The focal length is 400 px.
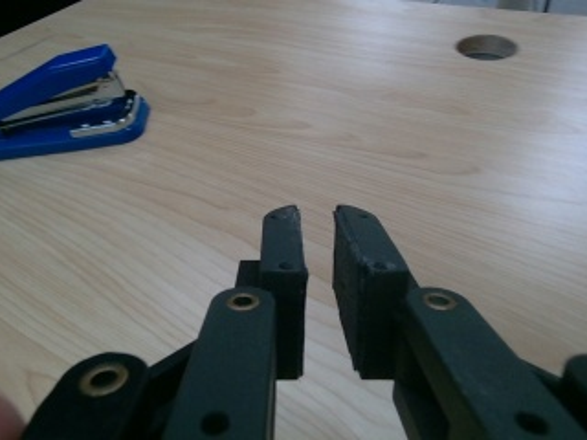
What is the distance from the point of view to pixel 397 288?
2.98 inches

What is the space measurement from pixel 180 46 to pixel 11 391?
0.354 m

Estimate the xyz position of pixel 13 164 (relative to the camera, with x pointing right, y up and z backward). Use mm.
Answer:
(-217, 44, -302)

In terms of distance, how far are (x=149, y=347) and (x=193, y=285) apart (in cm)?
3.7

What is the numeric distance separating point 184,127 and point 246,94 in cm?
6.1

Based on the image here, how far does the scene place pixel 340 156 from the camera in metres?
0.261

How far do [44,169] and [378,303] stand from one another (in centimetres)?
30.1

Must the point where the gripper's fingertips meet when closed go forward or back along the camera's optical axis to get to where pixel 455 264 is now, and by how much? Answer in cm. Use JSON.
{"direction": "forward", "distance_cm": 8.4}

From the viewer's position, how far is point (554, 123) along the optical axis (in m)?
0.261

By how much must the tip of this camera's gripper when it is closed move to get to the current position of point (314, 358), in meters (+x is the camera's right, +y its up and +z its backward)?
(0.003, -0.051, -0.059)

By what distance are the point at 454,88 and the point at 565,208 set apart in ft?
0.422

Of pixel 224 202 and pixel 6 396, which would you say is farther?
pixel 224 202

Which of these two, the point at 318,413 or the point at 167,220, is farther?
the point at 167,220

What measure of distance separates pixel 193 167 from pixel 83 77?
10.5cm

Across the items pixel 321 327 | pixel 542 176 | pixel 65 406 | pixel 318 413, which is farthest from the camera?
pixel 542 176

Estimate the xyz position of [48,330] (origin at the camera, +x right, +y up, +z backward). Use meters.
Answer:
(-0.123, -0.056, -0.196)

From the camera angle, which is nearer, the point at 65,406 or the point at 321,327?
the point at 65,406

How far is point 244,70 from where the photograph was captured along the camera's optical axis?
1.178 feet

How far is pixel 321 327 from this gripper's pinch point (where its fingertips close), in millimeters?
80

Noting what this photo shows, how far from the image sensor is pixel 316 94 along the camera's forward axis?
12.49 inches

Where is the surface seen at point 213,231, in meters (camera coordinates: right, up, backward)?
(-0.046, -0.007, -0.229)

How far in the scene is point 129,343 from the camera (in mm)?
186

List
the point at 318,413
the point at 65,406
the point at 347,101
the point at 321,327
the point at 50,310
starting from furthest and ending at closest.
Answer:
the point at 347,101, the point at 50,310, the point at 321,327, the point at 318,413, the point at 65,406

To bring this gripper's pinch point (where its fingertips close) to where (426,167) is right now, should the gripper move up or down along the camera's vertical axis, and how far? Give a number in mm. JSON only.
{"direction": "up", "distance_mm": 41}

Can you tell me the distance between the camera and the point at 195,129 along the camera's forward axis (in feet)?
0.995

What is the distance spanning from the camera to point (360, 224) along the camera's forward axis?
0.302ft

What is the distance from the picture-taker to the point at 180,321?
19.1cm
